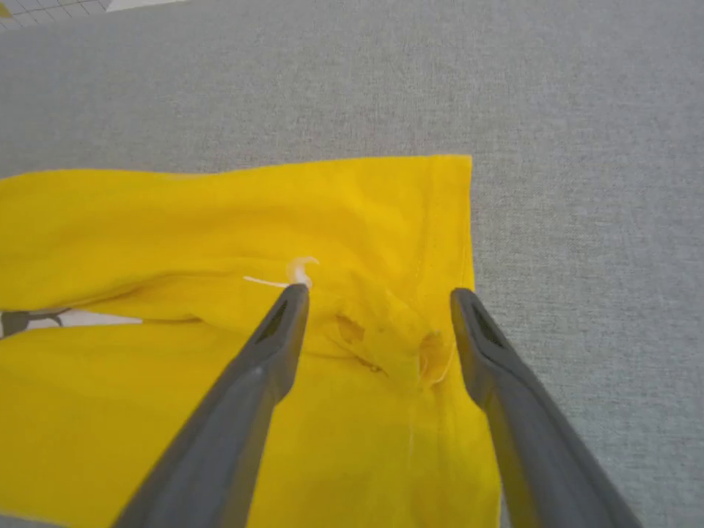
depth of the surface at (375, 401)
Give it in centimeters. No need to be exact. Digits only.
13
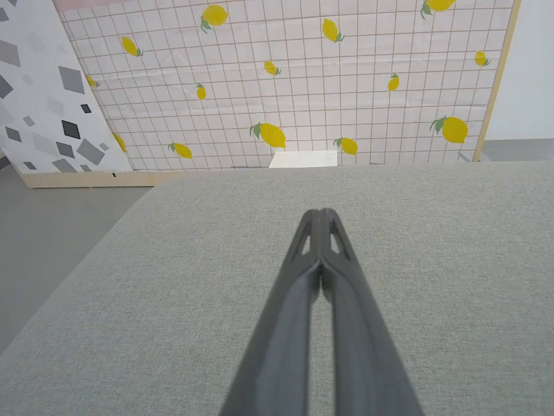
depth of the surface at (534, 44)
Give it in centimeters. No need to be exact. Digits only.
75
